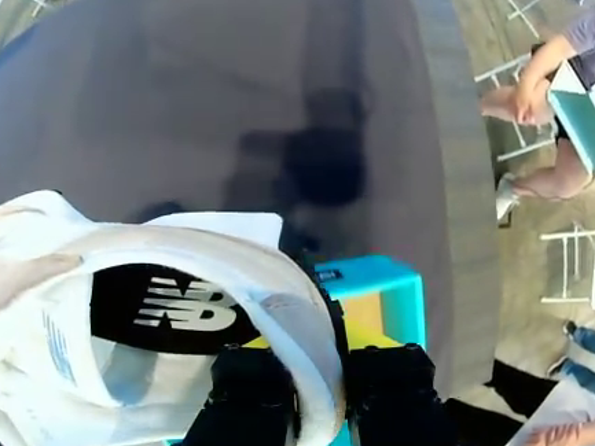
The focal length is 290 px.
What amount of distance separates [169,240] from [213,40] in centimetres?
45.4

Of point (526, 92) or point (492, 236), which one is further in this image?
point (526, 92)

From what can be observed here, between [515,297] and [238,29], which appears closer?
[238,29]

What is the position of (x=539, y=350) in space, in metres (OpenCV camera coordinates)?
(1.608, 0.917, 1.321)

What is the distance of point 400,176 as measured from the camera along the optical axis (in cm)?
42.9

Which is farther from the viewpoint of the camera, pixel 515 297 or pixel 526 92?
pixel 515 297

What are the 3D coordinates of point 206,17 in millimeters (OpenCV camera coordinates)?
(-169, -356, 399)

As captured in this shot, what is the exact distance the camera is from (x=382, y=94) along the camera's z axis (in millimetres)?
421

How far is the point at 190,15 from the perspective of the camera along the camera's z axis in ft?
1.30

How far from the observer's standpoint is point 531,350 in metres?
1.31

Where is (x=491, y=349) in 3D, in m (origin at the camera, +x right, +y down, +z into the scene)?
(0.391, 0.271, 0.462)

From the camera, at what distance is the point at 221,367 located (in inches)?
3.22

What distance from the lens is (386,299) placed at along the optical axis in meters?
0.42

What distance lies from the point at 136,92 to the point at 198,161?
17.7 cm

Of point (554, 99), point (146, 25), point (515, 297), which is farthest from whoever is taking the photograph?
point (515, 297)

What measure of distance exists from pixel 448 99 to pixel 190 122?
43.6 cm

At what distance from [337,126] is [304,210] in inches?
5.39

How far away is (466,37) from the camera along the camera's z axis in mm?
1182

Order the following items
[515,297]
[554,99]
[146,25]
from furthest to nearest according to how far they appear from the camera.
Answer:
[515,297]
[554,99]
[146,25]

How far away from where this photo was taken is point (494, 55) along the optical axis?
1195 mm

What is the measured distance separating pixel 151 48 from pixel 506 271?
5.640 ft

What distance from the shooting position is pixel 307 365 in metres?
0.08

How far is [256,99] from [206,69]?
0.10 metres
